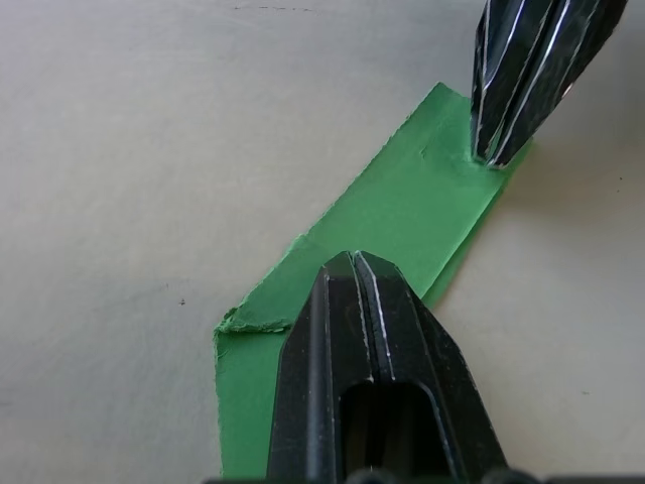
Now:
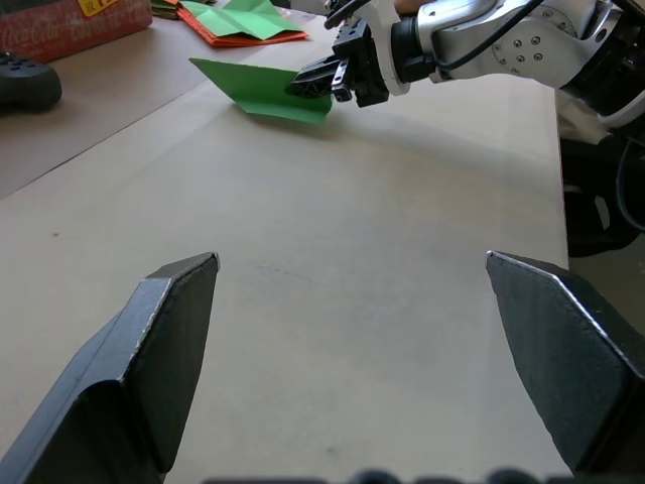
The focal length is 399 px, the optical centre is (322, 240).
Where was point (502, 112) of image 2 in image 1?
out of view
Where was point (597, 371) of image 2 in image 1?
on the gripper
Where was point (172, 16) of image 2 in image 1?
out of view
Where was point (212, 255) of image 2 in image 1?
on the gripper
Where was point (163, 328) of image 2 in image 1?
on the gripper
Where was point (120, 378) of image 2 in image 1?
on the gripper
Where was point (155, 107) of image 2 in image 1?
out of view
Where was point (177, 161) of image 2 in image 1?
out of view
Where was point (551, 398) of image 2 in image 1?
on the gripper
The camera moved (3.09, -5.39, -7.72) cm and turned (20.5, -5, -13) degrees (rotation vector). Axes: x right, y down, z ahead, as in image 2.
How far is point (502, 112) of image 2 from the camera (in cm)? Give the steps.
In image 1: out of view, so can't triangulate
Depth by eye ≈ 45.6 cm
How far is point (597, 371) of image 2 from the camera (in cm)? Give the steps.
In image 1: it moves with the camera, so can't triangulate
Depth by eye ≈ 6.3 cm
